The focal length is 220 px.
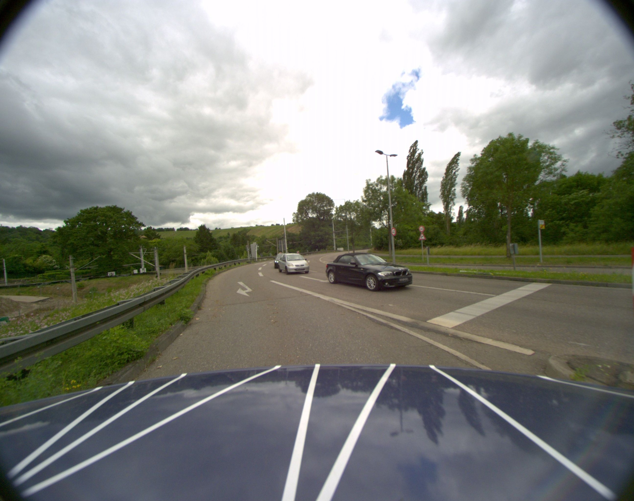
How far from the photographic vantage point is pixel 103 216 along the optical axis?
6117 centimetres

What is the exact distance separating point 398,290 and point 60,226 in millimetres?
79932

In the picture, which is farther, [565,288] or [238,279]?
[238,279]

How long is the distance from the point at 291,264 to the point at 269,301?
7899 mm

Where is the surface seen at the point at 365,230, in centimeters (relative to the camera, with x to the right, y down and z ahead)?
(850, -402, 4006)

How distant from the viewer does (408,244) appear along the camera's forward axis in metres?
39.9

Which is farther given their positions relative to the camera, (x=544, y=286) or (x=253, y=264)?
(x=253, y=264)

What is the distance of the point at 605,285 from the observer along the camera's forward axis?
7.23 m

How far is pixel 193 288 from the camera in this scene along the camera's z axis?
399 inches

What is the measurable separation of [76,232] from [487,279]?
8205cm

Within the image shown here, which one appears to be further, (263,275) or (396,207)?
(396,207)

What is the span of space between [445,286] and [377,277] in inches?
130

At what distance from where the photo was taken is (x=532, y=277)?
901 centimetres

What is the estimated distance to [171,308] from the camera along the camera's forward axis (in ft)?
21.6

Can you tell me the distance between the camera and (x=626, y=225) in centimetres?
1897

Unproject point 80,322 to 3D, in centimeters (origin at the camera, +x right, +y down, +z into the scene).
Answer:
(-482, 142, 452)

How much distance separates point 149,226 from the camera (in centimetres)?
6758

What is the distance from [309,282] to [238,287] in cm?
360

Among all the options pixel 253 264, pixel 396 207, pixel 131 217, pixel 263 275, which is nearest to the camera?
pixel 263 275

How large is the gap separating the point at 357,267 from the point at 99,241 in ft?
241

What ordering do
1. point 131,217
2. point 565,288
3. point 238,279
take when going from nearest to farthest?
point 565,288, point 238,279, point 131,217

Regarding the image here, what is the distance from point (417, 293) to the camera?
7.97m

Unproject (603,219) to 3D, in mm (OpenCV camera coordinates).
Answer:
(25555, -3034, 19938)
